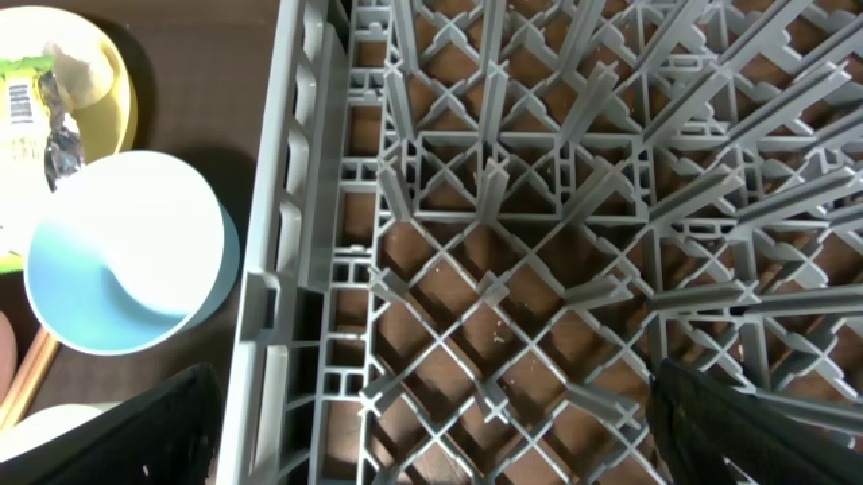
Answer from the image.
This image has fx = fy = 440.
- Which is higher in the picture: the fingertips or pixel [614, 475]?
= the fingertips
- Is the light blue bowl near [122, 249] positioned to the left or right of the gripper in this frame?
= left
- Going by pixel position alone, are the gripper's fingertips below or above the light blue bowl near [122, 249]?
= below
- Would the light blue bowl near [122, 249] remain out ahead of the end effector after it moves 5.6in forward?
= yes
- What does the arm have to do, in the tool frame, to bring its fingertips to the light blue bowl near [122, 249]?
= 8.1in left, then 2.2in down, then 7.5in forward
